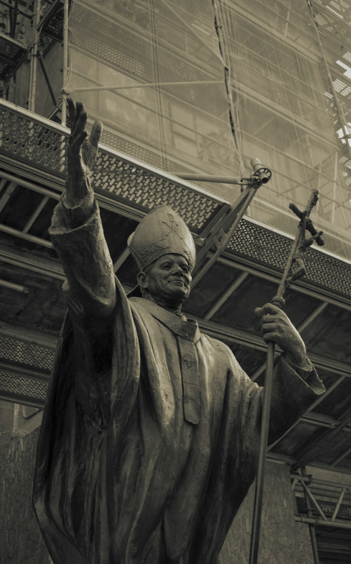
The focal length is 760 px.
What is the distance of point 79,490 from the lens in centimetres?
333

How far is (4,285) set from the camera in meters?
7.24

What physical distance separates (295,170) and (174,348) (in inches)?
283

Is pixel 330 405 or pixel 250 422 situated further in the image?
pixel 330 405

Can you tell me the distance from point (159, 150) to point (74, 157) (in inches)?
234

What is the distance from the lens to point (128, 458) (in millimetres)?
3143

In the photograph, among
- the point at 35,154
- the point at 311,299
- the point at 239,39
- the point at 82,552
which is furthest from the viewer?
the point at 239,39

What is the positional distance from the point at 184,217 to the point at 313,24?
627 cm

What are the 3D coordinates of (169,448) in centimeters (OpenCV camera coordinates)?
(-2, 69, 317)

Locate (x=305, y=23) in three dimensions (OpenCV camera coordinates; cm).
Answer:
(210, -419, 1238)

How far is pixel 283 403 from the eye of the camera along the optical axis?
137 inches

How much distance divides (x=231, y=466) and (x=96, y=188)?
4.15 metres

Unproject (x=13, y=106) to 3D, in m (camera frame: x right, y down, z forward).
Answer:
(-1.41, -1.52, 6.62)

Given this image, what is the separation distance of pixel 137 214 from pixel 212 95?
2.87m

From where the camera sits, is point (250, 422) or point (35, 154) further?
point (35, 154)

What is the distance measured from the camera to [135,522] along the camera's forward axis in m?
3.03

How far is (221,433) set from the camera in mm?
3465

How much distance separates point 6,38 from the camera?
10117 millimetres

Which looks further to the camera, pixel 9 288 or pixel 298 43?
pixel 298 43

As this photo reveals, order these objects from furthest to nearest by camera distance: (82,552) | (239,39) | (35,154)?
(239,39) > (35,154) > (82,552)

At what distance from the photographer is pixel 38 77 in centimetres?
1096

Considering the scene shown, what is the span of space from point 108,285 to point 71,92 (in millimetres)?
5438

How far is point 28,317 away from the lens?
763cm
